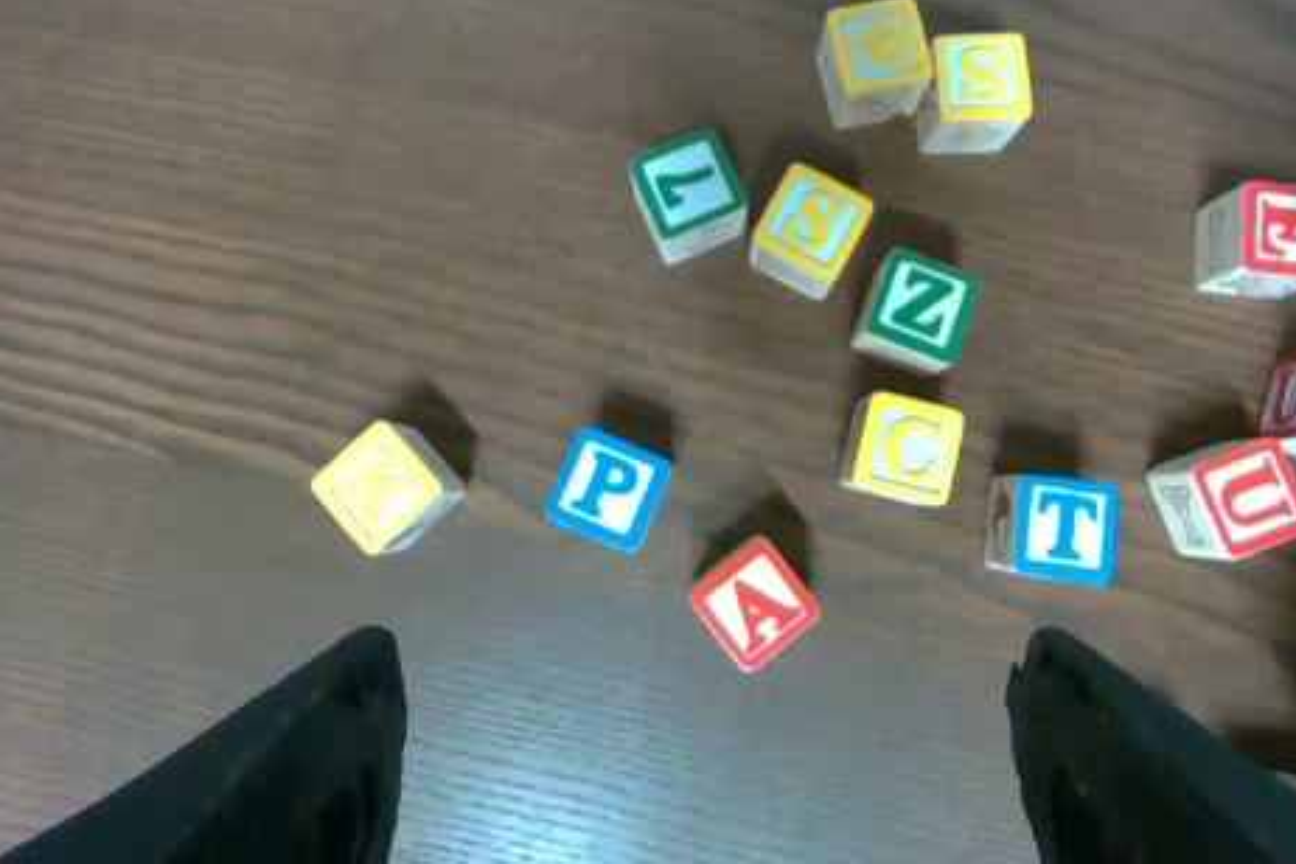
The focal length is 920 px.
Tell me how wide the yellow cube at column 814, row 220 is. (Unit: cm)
3.1 cm.
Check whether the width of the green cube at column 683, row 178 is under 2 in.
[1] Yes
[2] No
1
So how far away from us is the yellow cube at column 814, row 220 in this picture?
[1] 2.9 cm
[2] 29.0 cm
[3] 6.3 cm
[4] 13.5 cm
2
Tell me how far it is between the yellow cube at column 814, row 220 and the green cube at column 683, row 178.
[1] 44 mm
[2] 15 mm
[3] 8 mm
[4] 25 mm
1
